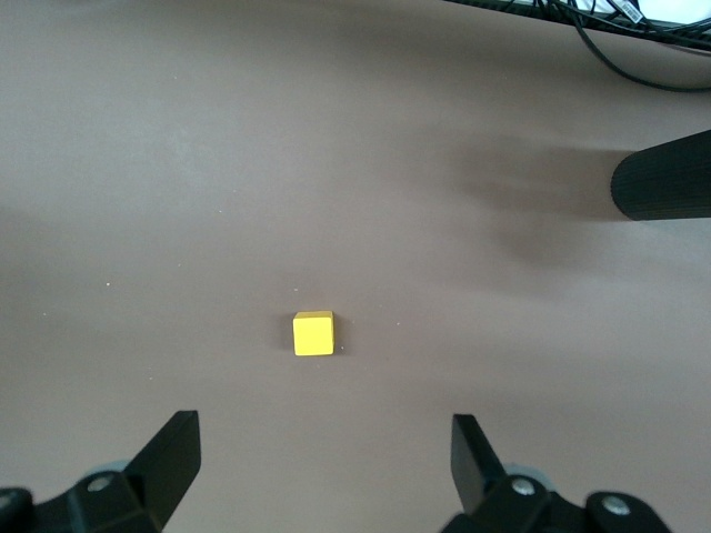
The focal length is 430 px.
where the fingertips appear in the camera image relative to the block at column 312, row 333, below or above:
below
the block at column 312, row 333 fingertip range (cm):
39.7
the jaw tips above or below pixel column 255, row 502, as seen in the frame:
above
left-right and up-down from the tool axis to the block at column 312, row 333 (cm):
left: 4.4 and down: 7.0
